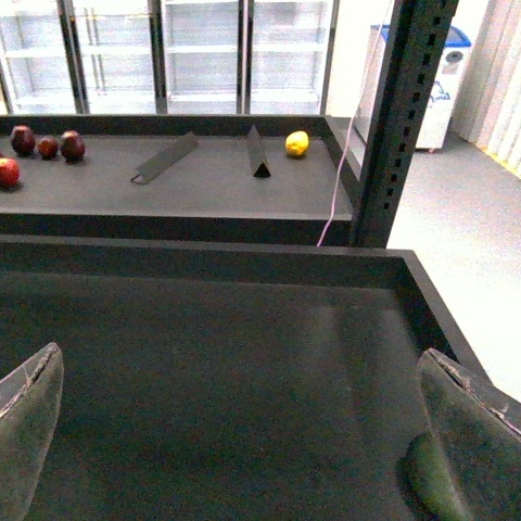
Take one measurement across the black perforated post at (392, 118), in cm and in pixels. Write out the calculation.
Actual size ≈ 7.3 cm
Endpoints: (373, 113), (420, 127)
Size in the image = √((420 − 373)² + (127 − 113)²) = 49 px
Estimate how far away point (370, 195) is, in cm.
74.3
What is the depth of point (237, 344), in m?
0.665
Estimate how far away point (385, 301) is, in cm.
74.7
